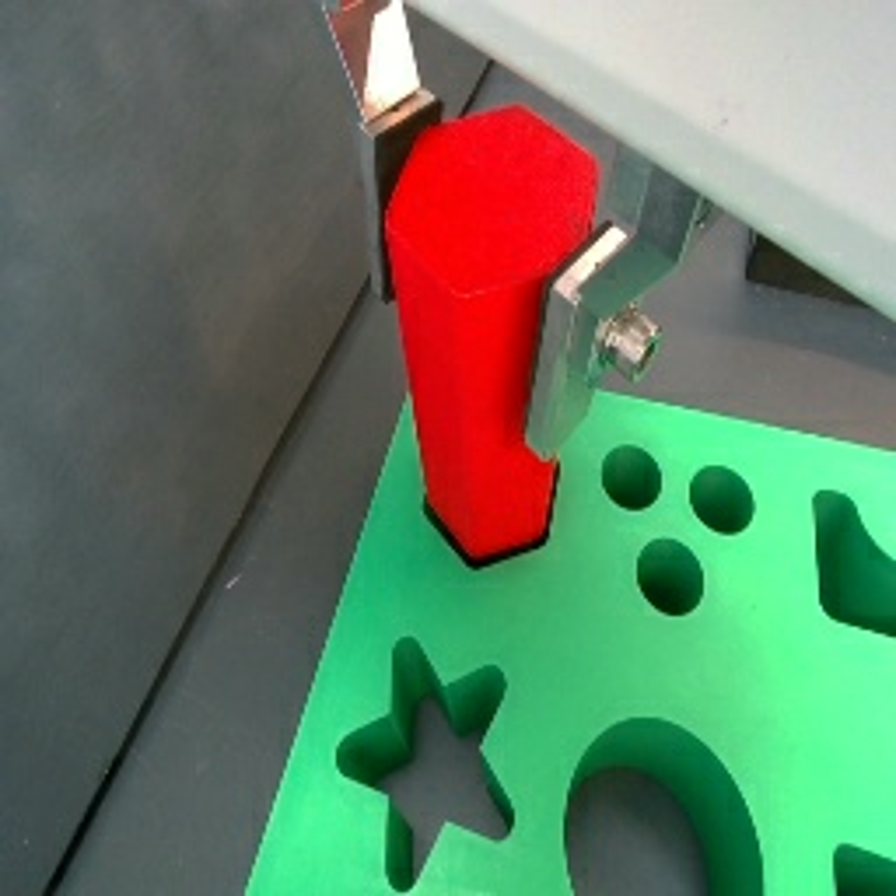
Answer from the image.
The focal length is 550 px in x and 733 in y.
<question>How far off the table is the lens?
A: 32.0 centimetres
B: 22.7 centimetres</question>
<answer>B</answer>
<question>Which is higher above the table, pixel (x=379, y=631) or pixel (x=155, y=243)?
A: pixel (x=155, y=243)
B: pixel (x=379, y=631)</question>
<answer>A</answer>
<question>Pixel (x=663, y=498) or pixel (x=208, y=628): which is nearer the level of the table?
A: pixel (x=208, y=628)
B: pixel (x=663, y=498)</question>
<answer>A</answer>
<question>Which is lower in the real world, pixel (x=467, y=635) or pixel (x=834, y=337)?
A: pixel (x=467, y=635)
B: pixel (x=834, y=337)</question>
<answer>B</answer>
